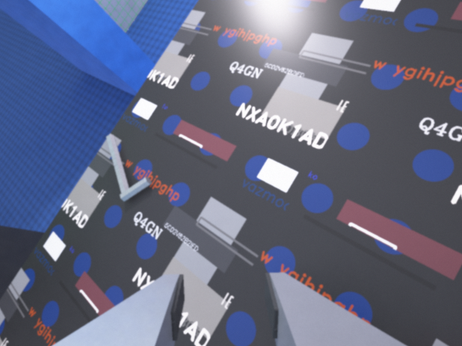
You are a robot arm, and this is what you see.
Would you say point (81, 36) or point (215, 295) is farther from the camera?
Point (81, 36).

I'd like the distance from the camera to point (196, 200). Measure in meters.
0.230 metres.

How far away from the viewer does the hex key at pixel (121, 173) sit in meters?
0.263 metres.

i need the depth for point (232, 271)
Measure in meters.
0.199 metres.

In this image, which is closer: point (181, 333) or point (120, 55)?
Point (181, 333).

What's the camera depth reading for point (354, 127) in meters?
0.199 metres.

Find the real distance, not the image one, between point (232, 271) and the hex key at pixel (121, 173). Measure in meters.
0.137 metres.

